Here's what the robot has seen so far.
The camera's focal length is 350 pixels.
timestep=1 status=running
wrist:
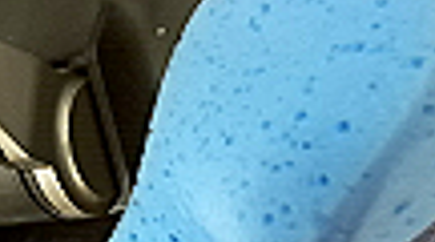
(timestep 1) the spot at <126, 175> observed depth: 12.0 inches
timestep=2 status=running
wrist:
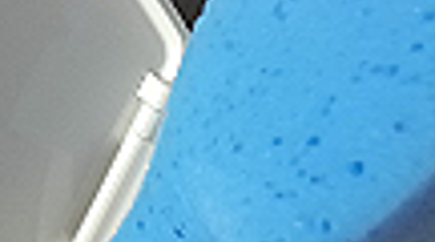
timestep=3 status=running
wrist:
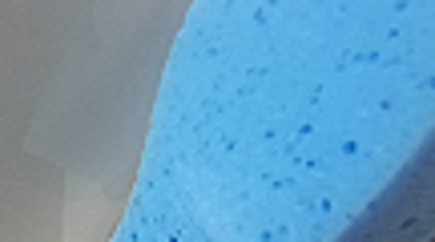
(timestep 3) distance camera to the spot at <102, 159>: 8.2 inches
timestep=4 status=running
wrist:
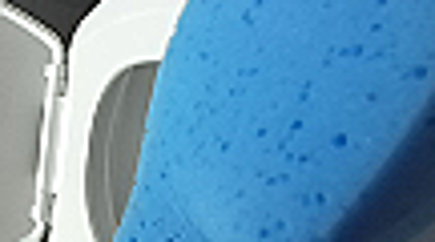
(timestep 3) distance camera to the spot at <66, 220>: 8.5 inches
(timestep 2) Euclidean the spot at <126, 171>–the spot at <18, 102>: 3.2 inches
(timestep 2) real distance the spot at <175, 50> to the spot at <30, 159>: 4.8 inches
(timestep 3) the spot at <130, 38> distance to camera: 7.2 inches
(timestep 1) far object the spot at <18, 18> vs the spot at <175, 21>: The spot at <18, 18>
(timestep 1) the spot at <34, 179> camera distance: 10.3 inches
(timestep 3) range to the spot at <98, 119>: 7.7 inches
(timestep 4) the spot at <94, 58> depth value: 16.1 inches
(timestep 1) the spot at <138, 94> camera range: 12.3 inches
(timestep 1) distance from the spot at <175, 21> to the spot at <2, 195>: 7.9 inches
